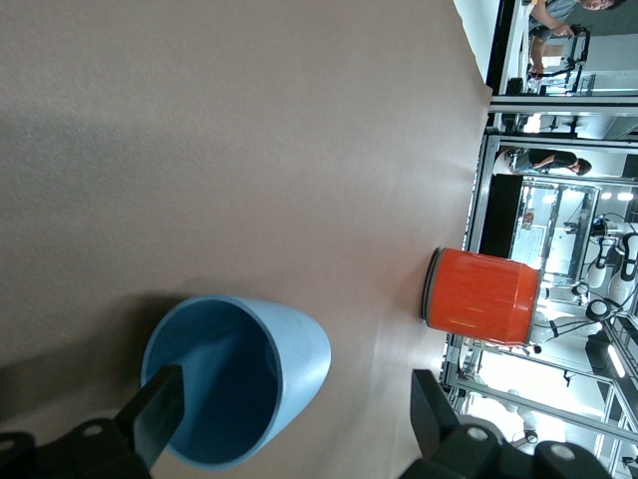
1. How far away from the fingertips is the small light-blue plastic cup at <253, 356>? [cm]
10.0
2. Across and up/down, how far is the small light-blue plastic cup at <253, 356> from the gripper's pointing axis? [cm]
3.5 to the left, 2.1 down
